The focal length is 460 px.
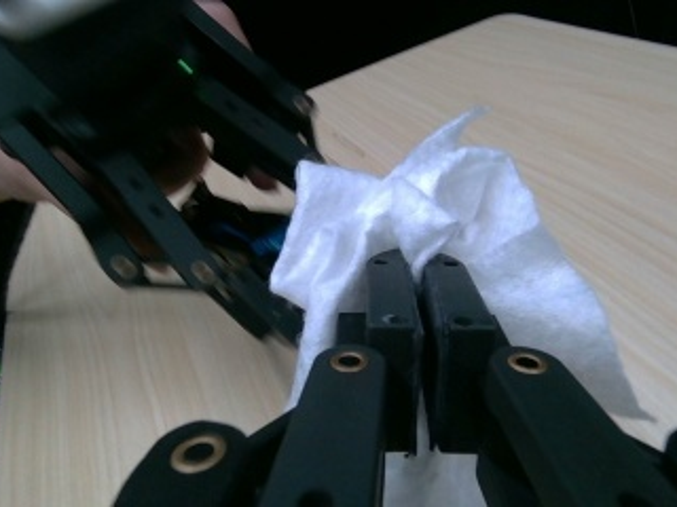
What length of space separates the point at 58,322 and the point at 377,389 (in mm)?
314

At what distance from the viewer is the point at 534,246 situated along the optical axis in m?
0.117

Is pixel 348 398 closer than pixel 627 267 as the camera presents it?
Yes

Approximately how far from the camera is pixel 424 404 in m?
0.084

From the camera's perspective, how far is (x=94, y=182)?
0.149 metres

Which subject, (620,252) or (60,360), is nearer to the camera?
(620,252)

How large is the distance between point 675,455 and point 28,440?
0.288 metres

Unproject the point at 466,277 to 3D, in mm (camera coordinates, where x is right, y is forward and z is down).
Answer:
(25, 89, 5)

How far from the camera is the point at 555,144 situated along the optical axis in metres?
0.338

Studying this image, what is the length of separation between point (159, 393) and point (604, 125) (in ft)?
1.179

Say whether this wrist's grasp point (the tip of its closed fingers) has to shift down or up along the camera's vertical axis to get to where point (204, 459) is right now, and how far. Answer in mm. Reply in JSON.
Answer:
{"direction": "down", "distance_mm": 18}

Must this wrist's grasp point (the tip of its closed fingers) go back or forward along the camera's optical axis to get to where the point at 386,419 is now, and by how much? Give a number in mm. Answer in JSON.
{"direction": "back", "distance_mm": 50}

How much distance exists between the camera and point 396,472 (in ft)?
0.291

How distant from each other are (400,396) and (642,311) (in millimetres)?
200

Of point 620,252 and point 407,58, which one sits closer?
point 620,252

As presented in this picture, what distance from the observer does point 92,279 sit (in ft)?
1.114

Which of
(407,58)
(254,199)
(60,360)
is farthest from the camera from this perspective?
(407,58)

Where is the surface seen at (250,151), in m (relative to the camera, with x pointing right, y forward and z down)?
(-0.031, 0.168, -0.037)

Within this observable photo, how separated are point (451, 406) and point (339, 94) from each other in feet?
1.529

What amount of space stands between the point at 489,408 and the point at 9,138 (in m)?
0.144

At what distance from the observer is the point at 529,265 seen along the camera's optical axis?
115 millimetres

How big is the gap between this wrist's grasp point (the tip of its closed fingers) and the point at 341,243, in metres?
0.018

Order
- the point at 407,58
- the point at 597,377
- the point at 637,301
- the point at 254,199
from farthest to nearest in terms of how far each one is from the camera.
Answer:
the point at 407,58 → the point at 254,199 → the point at 637,301 → the point at 597,377

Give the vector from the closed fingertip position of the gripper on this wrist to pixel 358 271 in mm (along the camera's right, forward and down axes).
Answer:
(-11, -4, -2)

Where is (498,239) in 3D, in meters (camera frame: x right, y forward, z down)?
(0.043, 0.120, -0.004)

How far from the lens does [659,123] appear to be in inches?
13.00

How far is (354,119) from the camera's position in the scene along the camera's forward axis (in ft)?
1.449
